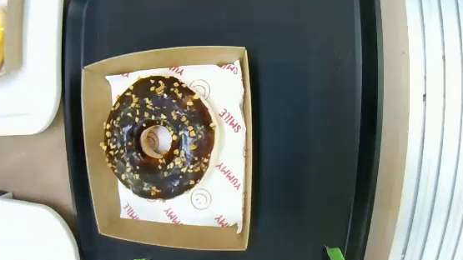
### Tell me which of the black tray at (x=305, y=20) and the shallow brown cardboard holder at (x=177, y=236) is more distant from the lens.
shallow brown cardboard holder

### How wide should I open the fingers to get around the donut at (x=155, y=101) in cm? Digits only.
9.2

